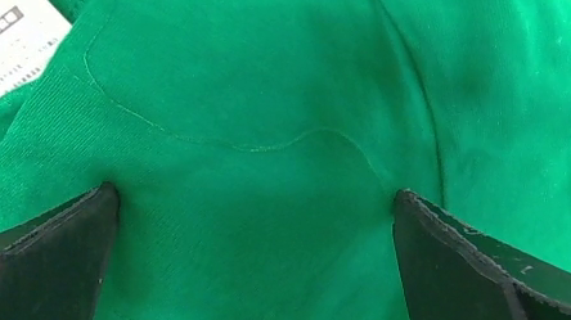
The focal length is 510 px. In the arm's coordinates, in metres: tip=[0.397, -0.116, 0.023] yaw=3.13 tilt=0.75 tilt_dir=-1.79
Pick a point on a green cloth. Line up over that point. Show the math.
Green cloth: at (288, 21)
Going straight down, the gripper lands at: (249, 192)
Gap right in the picture ≈ 0.011 m
Gap up in the picture ≈ 0.052 m
Picture right, in the arm's axes = (cos(yaw), sin(yaw)) = (cos(3.13), sin(3.13)) = (-1.000, 0.012)
Picture up, in the arm's axes = (-sin(yaw), cos(yaw)) = (-0.012, -1.000)
Move = gap right × picture right + gap up × picture up = 0.011 × (-1.000, 0.012) + 0.052 × (-0.012, -1.000) = (-0.012, -0.052) m
New position = tip + move = (0.397, -0.116) + (-0.012, -0.052) = (0.385, -0.168) m
Distance to move = √((-0.012)² + (-0.052)²) = 0.053 m
Lined up before the move (within 0.02 m)? 0.053 ≥ 0.02, so no
